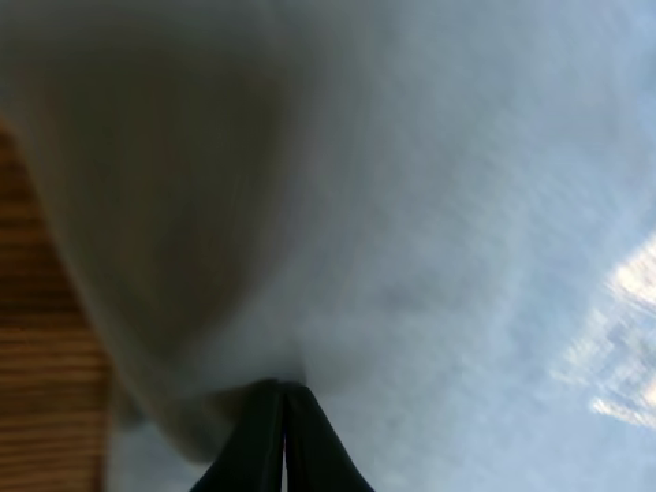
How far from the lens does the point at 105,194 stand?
0.08m

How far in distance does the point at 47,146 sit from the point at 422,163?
74mm

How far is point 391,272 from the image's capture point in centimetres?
9.7

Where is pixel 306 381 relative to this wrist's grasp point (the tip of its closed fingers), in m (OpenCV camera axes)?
(0.005, -0.004, 0.005)

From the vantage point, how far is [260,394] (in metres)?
0.09

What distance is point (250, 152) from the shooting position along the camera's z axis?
0.273 ft

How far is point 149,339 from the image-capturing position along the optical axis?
0.302ft

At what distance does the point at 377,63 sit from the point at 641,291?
0.09 metres

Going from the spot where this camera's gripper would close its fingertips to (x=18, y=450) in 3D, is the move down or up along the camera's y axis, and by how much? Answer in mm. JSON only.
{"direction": "down", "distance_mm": 17}

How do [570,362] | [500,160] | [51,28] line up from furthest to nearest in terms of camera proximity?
1. [570,362]
2. [500,160]
3. [51,28]

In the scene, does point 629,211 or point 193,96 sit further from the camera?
point 629,211

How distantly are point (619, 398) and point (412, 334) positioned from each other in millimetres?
68

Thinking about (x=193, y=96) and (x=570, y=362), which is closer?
(x=193, y=96)

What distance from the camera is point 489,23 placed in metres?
0.09

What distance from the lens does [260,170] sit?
0.09 metres

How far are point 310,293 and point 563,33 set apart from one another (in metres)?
0.07

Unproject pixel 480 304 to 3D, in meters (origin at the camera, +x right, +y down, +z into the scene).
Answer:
(0.035, 0.013, 0.105)

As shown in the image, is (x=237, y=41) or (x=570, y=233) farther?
(x=570, y=233)

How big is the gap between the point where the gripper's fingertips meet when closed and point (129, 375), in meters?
0.04

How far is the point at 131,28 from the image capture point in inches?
2.99

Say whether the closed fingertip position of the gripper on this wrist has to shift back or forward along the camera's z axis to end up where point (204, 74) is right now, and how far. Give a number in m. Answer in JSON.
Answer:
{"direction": "back", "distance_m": 0.017}

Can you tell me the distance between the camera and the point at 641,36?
97 millimetres

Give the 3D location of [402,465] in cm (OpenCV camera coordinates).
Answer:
(1.9, 5.7, 11.7)

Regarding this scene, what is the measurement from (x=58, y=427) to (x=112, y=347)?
3.1 centimetres

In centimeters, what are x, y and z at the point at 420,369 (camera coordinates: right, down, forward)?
(2.1, 2.9, 10.6)

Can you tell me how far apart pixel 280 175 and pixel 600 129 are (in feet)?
0.23

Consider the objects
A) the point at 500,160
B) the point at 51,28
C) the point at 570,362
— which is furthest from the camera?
the point at 570,362
